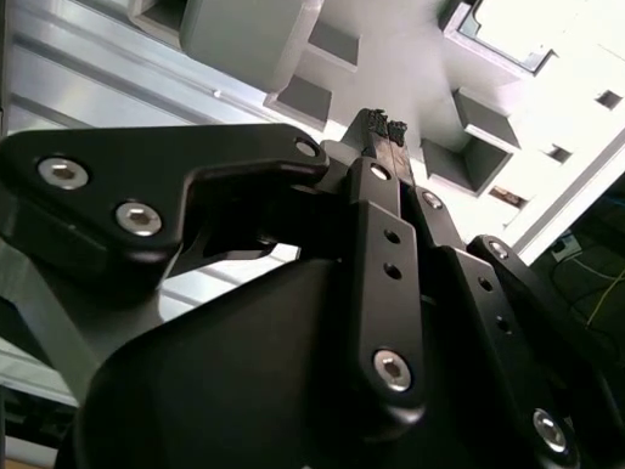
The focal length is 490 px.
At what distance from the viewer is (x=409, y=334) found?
0.255 ft

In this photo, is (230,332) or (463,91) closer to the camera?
(230,332)

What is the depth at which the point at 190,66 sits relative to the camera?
0.892 ft

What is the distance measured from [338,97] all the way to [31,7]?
17.0 centimetres

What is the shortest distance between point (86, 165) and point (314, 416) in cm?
5.3

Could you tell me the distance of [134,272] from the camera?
0.073 m

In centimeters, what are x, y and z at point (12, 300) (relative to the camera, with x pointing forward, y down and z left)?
(8.4, 1.1, 5.1)

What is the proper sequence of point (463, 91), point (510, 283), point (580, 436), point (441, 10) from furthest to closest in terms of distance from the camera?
point (463, 91) > point (441, 10) > point (510, 283) > point (580, 436)

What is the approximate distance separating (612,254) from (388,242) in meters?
1.481

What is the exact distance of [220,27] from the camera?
0.378ft

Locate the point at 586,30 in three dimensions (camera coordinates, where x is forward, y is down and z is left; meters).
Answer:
(0.234, -0.103, -0.138)

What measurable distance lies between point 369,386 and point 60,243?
0.049 meters

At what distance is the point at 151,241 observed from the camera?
0.073 metres

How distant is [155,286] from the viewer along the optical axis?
0.078 metres

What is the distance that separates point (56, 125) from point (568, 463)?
12.65 inches

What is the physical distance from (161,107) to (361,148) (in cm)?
18.0

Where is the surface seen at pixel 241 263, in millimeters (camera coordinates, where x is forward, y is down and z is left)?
(367, 21, 53)

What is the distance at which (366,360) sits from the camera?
2.71 inches

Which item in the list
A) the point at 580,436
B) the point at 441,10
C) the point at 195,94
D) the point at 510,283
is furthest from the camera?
the point at 195,94

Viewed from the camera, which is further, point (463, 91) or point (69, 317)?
point (463, 91)

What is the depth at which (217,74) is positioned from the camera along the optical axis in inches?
10.76

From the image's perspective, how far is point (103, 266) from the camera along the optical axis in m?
0.071
